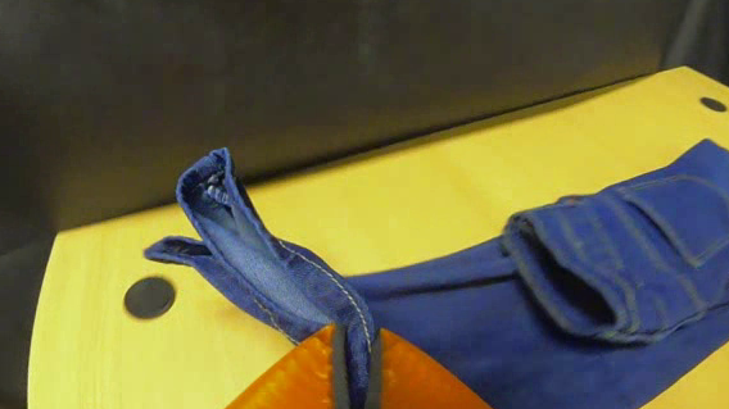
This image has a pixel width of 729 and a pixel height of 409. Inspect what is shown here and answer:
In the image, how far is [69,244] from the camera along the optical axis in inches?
15.11

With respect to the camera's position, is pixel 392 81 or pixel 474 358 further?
pixel 392 81

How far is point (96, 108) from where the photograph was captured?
0.316 meters

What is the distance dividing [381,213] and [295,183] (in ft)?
0.355

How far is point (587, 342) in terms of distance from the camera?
0.227 m

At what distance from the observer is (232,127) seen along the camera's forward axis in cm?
39.1

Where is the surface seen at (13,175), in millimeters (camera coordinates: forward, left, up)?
(314, 368, 21)

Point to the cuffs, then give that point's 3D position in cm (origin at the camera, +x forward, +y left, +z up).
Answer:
(266, 272), at (16.3, 4.0, -3.2)

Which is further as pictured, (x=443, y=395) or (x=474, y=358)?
(x=474, y=358)

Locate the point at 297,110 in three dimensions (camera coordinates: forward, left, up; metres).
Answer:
(0.402, 0.069, 0.107)

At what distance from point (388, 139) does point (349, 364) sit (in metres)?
0.381

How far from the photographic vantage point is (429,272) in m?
0.298

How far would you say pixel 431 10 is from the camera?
361 millimetres

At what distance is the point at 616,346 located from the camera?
0.216 metres

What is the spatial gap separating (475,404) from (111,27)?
1.239ft

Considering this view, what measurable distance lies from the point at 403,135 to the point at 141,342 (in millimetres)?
374

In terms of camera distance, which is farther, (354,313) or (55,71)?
(55,71)

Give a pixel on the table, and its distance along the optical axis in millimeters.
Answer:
[112,387], 255 millimeters

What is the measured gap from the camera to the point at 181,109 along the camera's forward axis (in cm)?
35.7
